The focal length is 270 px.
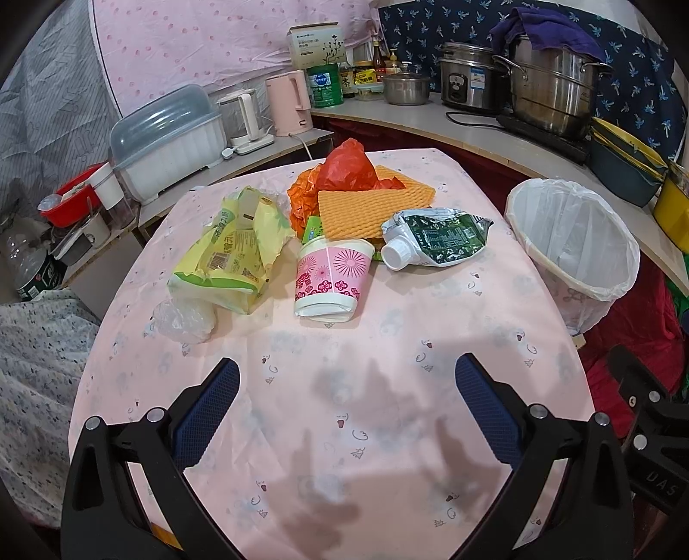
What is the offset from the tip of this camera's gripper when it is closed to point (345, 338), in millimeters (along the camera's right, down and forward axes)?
(0, 22, 120)

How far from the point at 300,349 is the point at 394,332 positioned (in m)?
0.092

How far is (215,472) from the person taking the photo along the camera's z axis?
166mm

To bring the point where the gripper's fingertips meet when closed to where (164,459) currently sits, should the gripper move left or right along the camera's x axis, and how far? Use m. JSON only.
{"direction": "left", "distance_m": 0.048}

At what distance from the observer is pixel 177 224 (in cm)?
48.2

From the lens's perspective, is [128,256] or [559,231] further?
[128,256]

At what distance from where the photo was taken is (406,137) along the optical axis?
2.102ft

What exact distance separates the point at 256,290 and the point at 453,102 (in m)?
0.900

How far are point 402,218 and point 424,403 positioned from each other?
0.559 feet

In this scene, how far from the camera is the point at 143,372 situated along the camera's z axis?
0.804 feet

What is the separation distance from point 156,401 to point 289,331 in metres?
0.182

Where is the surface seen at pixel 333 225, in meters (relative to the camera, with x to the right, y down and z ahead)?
(-0.012, -0.055, 0.268)

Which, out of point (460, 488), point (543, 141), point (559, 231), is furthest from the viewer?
point (543, 141)

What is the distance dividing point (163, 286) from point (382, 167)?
0.425 m

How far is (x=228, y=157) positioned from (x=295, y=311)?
29.32 inches

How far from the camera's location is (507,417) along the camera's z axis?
64 millimetres

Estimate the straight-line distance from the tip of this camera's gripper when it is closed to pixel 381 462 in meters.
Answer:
0.115

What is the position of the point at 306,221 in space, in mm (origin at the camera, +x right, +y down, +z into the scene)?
(-53, -79, 354)

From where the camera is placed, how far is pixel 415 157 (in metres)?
0.508

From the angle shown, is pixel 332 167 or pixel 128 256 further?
pixel 128 256

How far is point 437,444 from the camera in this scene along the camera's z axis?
0.552 feet

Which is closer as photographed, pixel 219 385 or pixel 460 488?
pixel 219 385

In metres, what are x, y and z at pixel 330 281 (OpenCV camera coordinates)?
(-0.014, 0.002, 0.252)

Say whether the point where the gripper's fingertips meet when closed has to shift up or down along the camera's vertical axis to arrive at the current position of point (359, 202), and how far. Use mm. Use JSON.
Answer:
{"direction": "up", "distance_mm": 121}

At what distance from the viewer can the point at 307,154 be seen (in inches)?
31.22

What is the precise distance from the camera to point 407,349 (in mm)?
232

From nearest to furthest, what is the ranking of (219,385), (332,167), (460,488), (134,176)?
(219,385)
(460,488)
(332,167)
(134,176)
